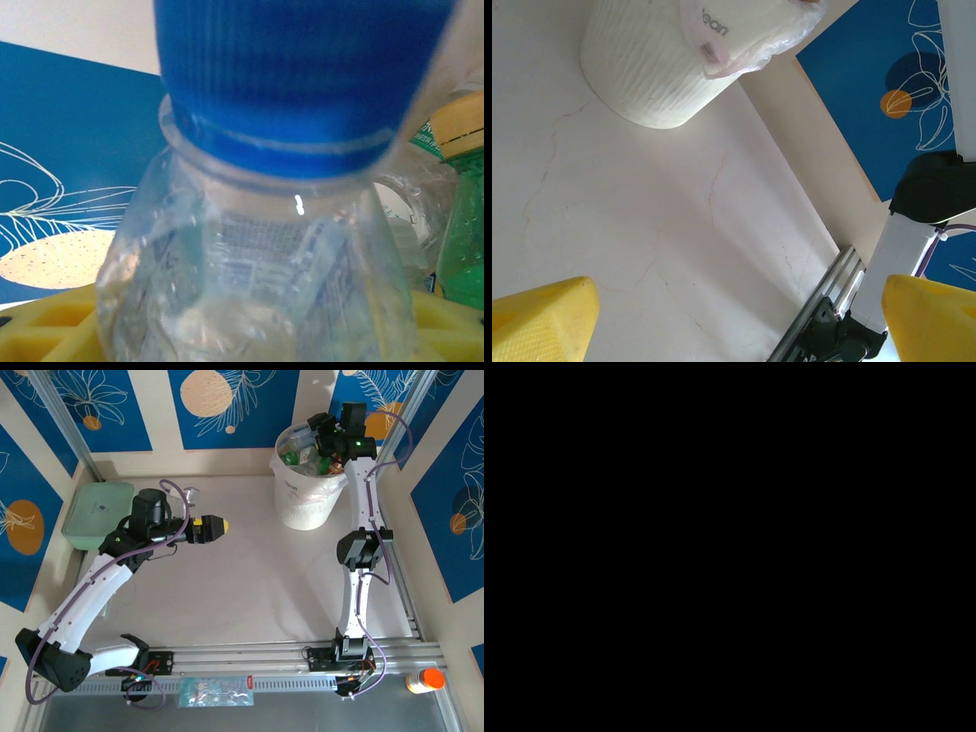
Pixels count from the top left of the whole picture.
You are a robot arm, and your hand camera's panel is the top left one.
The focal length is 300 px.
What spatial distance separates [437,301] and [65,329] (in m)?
0.085

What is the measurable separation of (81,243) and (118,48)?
0.842 ft

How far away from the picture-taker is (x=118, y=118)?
0.743ft

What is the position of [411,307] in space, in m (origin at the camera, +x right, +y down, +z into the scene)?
(0.041, 0.031, 0.071)

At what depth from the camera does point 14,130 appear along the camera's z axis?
20.8 cm

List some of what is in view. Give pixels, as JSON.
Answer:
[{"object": "clear bottle", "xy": [258, 249]}, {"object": "green bottle", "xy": [465, 249]}]

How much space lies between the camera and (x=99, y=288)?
3.07 inches

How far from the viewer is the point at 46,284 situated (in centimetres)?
40.8

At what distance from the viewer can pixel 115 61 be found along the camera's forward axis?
0.190 m

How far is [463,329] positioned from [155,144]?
0.240 metres

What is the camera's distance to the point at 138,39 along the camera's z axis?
0.184 m

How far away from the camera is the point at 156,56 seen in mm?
196

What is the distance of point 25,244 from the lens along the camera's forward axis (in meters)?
0.322

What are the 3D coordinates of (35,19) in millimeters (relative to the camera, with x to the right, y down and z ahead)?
(-111, -88, 160)

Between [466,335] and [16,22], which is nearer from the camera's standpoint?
[466,335]

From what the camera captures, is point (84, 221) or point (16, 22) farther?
point (84, 221)

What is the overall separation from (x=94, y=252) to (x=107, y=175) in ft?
0.511

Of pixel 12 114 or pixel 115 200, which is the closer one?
pixel 12 114
